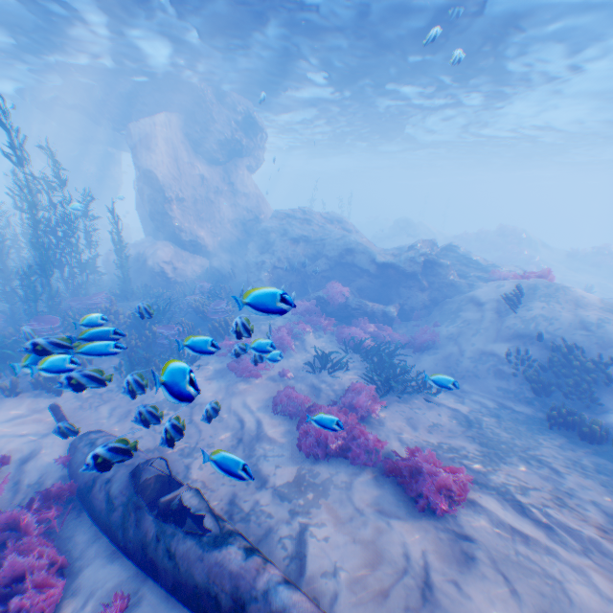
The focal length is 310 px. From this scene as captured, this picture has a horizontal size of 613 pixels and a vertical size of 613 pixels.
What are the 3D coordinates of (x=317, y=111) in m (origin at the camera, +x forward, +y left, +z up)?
(24.03, -0.86, 15.28)

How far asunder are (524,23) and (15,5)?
1958 cm

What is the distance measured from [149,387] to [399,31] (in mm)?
16847

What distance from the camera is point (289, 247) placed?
715 inches

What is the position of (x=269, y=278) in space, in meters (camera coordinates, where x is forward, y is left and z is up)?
(17.12, 2.06, 1.58)

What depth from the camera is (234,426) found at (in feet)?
28.3

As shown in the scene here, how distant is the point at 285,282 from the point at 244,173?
10.0 metres

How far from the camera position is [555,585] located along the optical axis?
3.94m

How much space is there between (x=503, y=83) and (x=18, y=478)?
26106 mm

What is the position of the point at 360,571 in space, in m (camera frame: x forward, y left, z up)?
(4.29, -0.76, -3.71)

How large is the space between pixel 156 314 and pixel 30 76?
1937 cm

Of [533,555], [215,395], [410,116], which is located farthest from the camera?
[410,116]

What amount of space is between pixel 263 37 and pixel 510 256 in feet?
88.3

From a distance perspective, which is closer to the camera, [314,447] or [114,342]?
[114,342]

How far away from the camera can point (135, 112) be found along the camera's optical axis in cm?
1973

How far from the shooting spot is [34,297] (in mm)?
11242

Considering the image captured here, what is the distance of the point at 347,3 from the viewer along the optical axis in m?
10.9

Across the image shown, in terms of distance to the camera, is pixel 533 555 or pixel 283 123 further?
pixel 283 123

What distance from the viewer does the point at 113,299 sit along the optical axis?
43.6 ft

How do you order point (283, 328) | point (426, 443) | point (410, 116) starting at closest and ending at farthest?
1. point (426, 443)
2. point (283, 328)
3. point (410, 116)

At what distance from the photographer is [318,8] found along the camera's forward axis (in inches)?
444

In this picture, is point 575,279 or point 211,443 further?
point 575,279

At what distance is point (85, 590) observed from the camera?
4.69 meters
